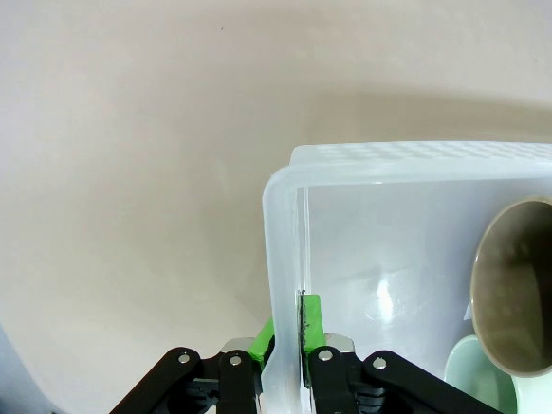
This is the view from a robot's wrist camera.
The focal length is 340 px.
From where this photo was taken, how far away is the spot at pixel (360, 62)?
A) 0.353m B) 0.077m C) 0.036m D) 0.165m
D
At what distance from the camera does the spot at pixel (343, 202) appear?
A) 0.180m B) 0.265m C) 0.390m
A
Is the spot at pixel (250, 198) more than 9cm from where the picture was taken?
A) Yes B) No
A
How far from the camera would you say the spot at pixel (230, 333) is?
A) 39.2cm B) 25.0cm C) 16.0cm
B
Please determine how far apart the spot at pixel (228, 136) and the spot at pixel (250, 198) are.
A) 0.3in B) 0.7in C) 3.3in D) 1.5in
D
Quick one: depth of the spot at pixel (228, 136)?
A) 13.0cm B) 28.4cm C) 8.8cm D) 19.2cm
D
